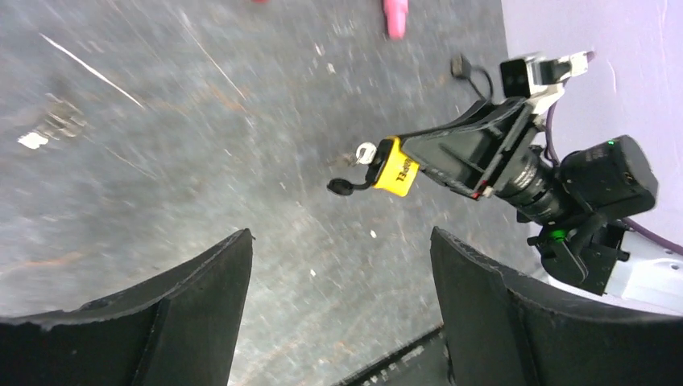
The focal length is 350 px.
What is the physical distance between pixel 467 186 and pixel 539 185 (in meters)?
0.080

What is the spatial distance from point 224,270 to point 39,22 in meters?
0.256

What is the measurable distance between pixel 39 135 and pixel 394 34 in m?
0.399

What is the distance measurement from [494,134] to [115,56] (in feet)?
1.054

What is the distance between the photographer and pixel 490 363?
0.292ft

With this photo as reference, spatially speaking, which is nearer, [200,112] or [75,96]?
[75,96]

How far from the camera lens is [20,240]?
222 millimetres

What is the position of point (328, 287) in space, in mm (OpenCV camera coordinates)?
(-21, 101, 378)

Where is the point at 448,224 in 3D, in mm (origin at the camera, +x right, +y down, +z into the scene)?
(155, 46, 535)

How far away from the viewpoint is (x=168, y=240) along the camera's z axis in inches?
10.97

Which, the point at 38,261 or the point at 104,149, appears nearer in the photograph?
the point at 38,261

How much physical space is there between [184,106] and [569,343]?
312 mm

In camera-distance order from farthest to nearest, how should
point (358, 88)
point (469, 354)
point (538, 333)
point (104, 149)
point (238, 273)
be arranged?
point (358, 88) > point (104, 149) > point (238, 273) > point (469, 354) > point (538, 333)

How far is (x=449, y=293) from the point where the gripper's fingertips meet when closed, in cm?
4.9

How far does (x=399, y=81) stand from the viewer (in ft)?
1.596

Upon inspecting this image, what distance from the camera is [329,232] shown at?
385mm

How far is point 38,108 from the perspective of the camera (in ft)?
0.764

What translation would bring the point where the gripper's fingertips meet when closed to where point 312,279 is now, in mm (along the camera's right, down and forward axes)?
(-34, 71, 217)

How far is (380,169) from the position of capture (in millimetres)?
309

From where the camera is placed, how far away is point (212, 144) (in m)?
0.308

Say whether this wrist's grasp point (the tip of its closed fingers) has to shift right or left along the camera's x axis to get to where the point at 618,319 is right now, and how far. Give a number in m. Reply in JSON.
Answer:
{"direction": "right", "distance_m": 0.041}

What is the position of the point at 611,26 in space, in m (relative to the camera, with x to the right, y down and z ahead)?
(0.487, -0.310, 0.637)

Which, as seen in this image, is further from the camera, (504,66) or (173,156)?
(504,66)

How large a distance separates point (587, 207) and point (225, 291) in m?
0.356

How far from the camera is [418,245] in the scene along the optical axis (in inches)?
19.05

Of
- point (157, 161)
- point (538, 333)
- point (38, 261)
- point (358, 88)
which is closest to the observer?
point (538, 333)

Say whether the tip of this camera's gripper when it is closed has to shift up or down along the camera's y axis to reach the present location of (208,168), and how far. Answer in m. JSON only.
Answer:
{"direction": "up", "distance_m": 0.041}
